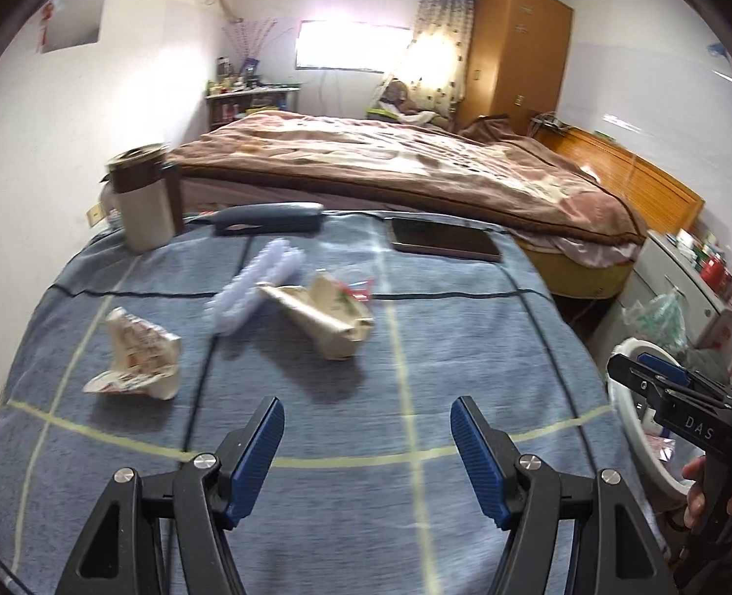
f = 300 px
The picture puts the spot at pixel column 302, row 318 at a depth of 209 mm.
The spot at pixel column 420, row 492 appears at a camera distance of 156 mm.
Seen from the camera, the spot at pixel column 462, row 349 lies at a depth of 251 mm.
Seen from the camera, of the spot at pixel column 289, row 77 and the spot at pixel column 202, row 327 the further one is the spot at pixel column 289, row 77.
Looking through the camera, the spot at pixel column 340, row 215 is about 401 mm away.
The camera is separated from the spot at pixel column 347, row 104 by 2307 mm.
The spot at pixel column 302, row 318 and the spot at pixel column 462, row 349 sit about 139 mm from each other.
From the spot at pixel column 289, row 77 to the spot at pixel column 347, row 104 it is 596 mm.
